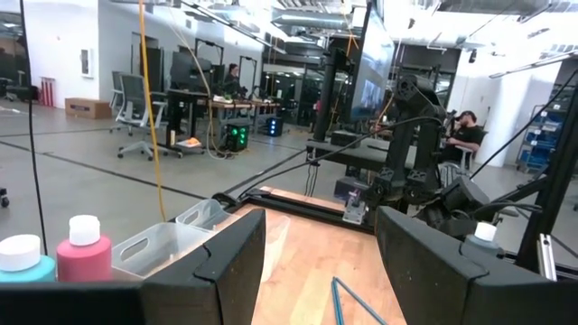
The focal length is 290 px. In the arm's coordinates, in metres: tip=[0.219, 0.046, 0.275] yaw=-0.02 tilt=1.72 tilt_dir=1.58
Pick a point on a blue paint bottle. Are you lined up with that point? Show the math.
Blue paint bottle: pixel (27, 266)
Where the gripper would land, going straight down: below the picture
Offset right in the picture ≈ -0.234 m
Offset up in the picture ≈ 0.135 m
Picture right, in the arm's axes = (cos(yaw), sin(yaw)) = (cos(-0.02), sin(-0.02)) = (1.000, -0.020)
Picture up, in the arm's axes = (-sin(yaw), cos(yaw)) = (0.020, 1.000)
Move = offset right × picture right + offset up × picture up = -0.234 × (1.000, -0.020) + 0.135 × (0.020, 1.000) = (-0.231, 0.140) m
Target = tip + move = (0.219, 0.046) + (-0.231, 0.140) = (-0.012, 0.186) m
Length of the move = √((-0.231)² + 0.140²) = 0.270 m
Lined up (within 0.02 m)? 0.270 ≥ 0.02, so no
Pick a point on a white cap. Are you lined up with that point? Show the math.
White cap: pixel (21, 245)
Where the gripper would land, going straight down: below the picture
Offset right in the picture ≈ -0.244 m
Offset up in the picture ≈ 0.140 m
Picture right, in the arm's axes = (cos(yaw), sin(yaw)) = (cos(-0.02), sin(-0.02)) = (1.000, -0.020)
Picture up, in the arm's axes = (-sin(yaw), cos(yaw)) = (0.020, 1.000)
Move = offset right × picture right + offset up × picture up = -0.244 × (1.000, -0.020) + 0.140 × (0.020, 1.000) = (-0.241, 0.145) m
Target = tip + move = (0.219, 0.046) + (-0.241, 0.145) = (-0.022, 0.191) m
Length of the move = √((-0.241)² + 0.145²) = 0.281 m
Lined up (within 0.02 m)? 0.281 ≥ 0.02, so no
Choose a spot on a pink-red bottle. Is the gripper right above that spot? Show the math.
Pink-red bottle: pixel (83, 252)
Where the gripper would land, going straight down: below the picture
Offset right in the picture ≈ -0.215 m
Offset up in the picture ≈ 0.180 m
Picture right, in the arm's axes = (cos(yaw), sin(yaw)) = (cos(-0.02), sin(-0.02)) = (1.000, -0.020)
Picture up, in the arm's axes = (-sin(yaw), cos(yaw)) = (0.020, 1.000)
Move = offset right × picture right + offset up × picture up = -0.215 × (1.000, -0.020) + 0.180 × (0.020, 1.000) = (-0.211, 0.184) m
Target = tip + move = (0.219, 0.046) + (-0.211, 0.184) = (0.008, 0.230) m
Length of the move = √((-0.211)² + 0.184²) = 0.280 m
Lined up (within 0.02 m)? 0.280 ≥ 0.02, so no
